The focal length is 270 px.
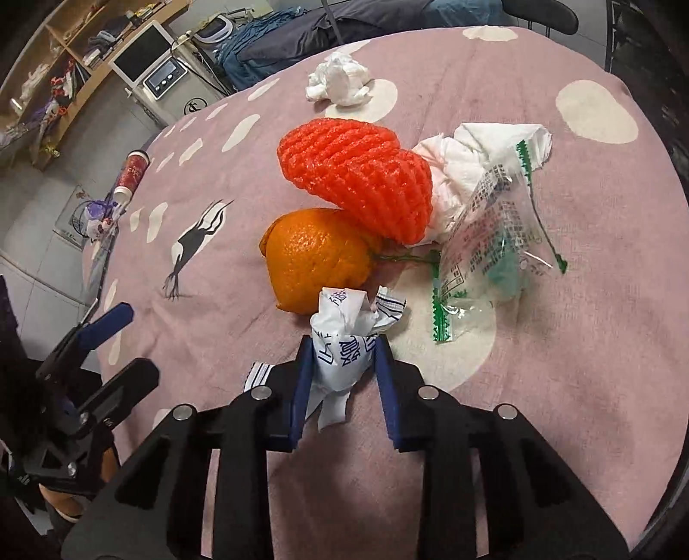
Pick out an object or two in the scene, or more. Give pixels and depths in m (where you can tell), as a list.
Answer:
- orange [315,259]: 0.125 m
- crumpled white wrapper [345,340]: 0.104 m
- red foam net [358,177]

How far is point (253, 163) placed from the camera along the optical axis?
8.84 inches

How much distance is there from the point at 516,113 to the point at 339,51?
0.29 meters

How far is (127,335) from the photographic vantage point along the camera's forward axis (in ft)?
0.70

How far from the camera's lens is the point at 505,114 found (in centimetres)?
12.7

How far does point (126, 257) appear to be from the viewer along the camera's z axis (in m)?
0.36

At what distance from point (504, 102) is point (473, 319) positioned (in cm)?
15.1

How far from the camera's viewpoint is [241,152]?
256mm

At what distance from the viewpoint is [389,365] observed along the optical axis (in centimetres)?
9.4

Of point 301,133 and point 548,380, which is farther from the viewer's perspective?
point 301,133

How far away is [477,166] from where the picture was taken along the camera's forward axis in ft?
0.42

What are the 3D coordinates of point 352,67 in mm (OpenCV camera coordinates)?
(5, -186, 178)

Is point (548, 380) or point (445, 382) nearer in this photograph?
point (548, 380)

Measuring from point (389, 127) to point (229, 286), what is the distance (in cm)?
16.1

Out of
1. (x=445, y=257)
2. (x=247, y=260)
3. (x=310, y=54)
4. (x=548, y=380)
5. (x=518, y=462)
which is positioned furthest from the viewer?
(x=310, y=54)

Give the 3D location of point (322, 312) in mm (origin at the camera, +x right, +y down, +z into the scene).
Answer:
(-10, 14, 112)

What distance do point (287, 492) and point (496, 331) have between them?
0.12m

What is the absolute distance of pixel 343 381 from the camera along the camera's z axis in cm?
10.5
